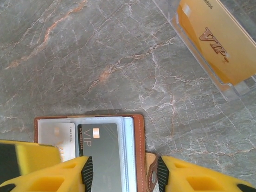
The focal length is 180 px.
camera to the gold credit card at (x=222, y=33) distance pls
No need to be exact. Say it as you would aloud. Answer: fourteen centimetres
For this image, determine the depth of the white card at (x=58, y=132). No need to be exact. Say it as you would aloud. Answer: twenty-three centimetres
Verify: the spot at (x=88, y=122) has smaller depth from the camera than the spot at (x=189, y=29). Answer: no
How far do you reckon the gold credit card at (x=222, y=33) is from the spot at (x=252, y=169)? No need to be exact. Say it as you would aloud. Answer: twelve centimetres
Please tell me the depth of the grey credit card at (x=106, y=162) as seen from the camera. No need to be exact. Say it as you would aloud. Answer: twenty centimetres
